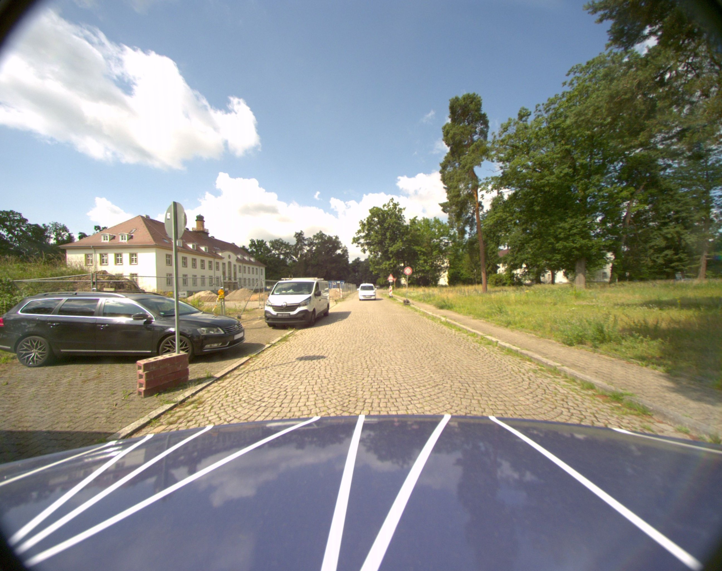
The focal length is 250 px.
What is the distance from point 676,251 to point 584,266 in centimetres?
4234

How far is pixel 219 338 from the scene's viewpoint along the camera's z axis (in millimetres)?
5598

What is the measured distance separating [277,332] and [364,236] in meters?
43.2

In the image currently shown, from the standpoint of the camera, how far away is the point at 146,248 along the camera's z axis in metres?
45.8

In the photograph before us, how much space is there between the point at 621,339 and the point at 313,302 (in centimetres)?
905

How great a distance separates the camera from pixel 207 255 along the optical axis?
60384mm

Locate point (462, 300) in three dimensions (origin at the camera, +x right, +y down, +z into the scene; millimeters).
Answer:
(7379, 922, 18698)

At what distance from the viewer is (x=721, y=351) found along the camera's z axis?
4.72 meters

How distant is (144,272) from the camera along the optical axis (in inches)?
1808

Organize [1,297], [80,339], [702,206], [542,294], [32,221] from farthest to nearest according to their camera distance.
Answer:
[32,221]
[702,206]
[542,294]
[1,297]
[80,339]

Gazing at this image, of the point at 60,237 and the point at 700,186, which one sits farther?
the point at 60,237

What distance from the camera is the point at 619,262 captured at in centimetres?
3208

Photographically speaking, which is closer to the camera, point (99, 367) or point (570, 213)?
point (99, 367)

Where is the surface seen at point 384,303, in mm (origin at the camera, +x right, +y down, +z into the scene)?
(1875, 1297, 21261)

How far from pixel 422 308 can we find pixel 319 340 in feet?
32.5

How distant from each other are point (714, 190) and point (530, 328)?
79670mm

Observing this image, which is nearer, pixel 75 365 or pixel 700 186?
pixel 75 365

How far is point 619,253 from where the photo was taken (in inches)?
1269

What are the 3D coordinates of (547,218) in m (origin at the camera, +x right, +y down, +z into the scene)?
(25.13, -9.43, 34.36)

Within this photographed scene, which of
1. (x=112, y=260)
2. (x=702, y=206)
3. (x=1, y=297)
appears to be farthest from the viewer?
(x=702, y=206)

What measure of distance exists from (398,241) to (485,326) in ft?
128

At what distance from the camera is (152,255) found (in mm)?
45804

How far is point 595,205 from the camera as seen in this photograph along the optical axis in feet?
96.0
